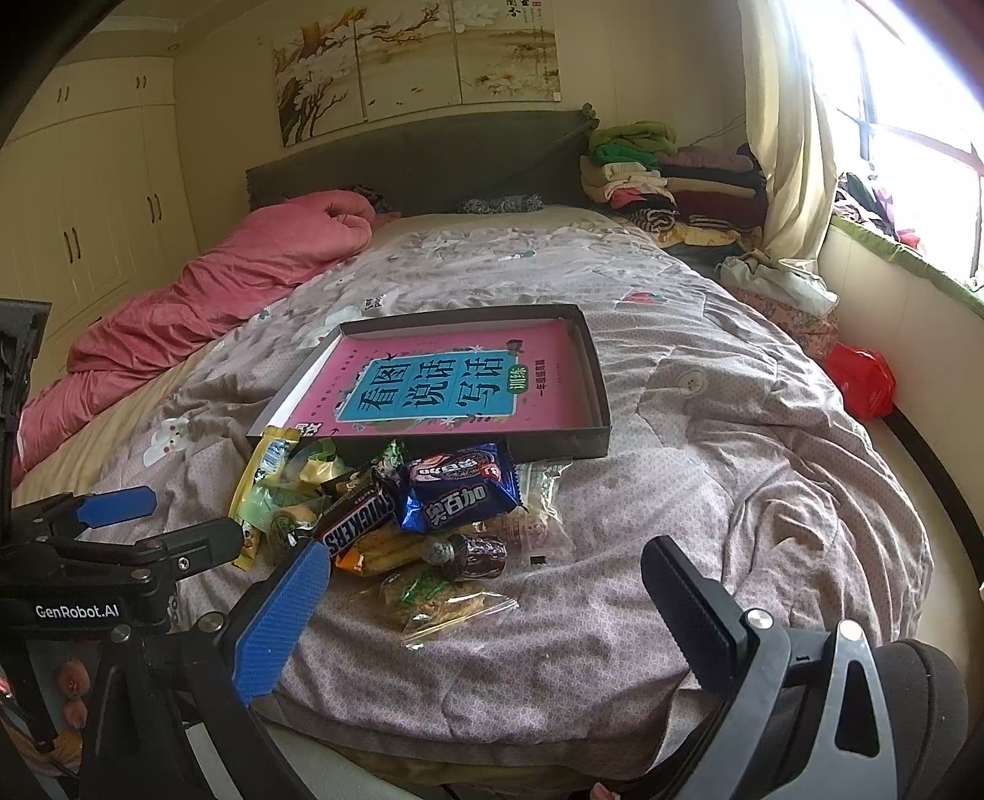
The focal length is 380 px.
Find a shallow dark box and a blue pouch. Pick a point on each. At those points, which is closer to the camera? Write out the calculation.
Shallow dark box: at (600, 392), depth ≈ 29.1 cm
Blue pouch: at (458, 491), depth ≈ 19.4 cm
Compare the depths: 19.4 < 29.1
Closer to the camera: blue pouch
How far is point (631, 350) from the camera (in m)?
0.375
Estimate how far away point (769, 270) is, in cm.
107.2
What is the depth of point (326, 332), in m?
0.499
